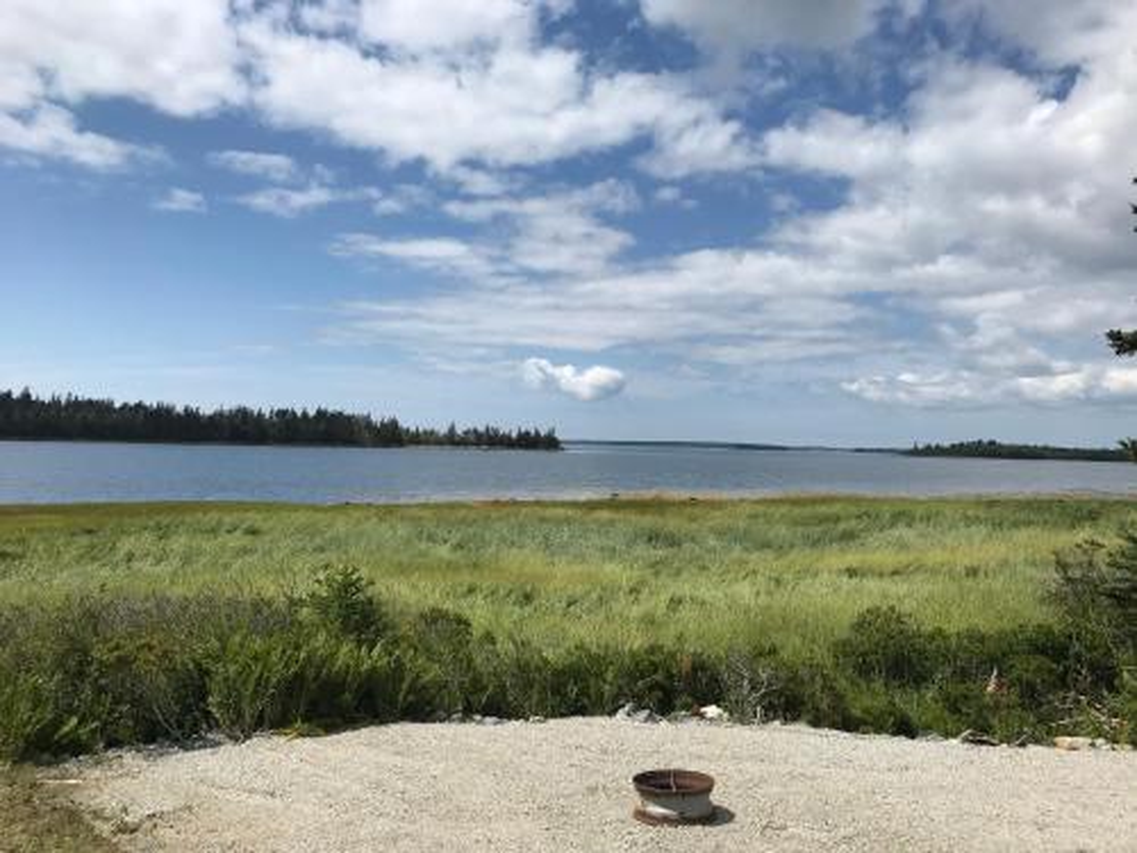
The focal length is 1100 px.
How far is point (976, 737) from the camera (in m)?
8.453
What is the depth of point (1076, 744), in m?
8.289
